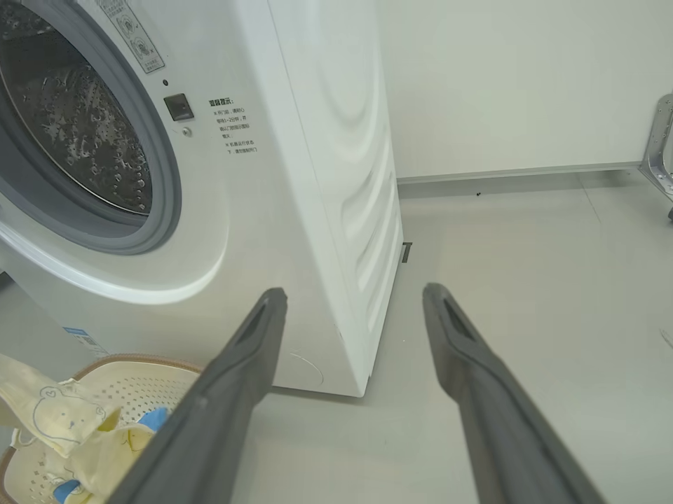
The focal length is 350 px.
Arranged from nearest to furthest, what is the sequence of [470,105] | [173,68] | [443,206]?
1. [173,68]
2. [470,105]
3. [443,206]

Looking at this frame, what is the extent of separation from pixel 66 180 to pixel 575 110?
101.6 cm

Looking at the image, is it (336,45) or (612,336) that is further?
(612,336)

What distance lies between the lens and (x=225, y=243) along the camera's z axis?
15.76 inches

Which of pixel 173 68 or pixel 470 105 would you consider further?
pixel 470 105

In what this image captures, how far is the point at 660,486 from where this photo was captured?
1.232ft

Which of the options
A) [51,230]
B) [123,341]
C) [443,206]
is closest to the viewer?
[51,230]

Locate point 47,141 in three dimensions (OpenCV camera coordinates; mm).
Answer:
(-421, -161, 517)

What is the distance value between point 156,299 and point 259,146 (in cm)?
33.5

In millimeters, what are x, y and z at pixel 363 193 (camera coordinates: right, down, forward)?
(40, -86, 510)

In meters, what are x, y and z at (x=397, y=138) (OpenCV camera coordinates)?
(0.162, -0.300, 0.910)

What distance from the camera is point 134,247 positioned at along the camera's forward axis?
1.581 feet

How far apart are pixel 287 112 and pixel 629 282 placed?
27.33 inches

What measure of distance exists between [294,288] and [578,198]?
0.830 metres

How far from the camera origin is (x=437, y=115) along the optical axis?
2.807 feet

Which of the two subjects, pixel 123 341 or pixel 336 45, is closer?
pixel 336 45

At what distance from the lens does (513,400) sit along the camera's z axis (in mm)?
76

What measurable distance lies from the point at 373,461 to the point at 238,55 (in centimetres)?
51.0

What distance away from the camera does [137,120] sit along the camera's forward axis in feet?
1.119

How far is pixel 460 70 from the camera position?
78.5 centimetres

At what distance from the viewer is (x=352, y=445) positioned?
51.2 cm

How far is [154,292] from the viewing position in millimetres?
530

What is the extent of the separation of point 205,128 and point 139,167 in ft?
0.847
